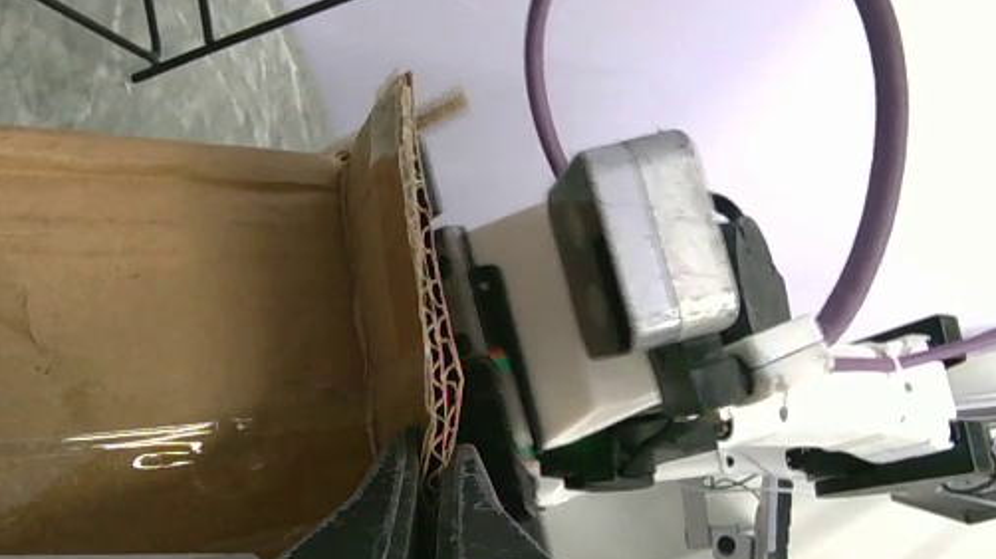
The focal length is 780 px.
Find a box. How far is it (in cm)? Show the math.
Location: (137, 347)
Endpoints: (126, 140), (156, 551)
Apparent size = sqrt((156 - 126)^2 + (551 - 140)^2) = 412 px
Physical size ≈ 9.5 cm
Distance = focal length * physical size / apparent size = 780 * 9.5 / 412 = 18.0 cm
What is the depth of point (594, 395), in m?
0.201
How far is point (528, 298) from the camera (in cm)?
20.2
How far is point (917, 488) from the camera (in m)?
0.455
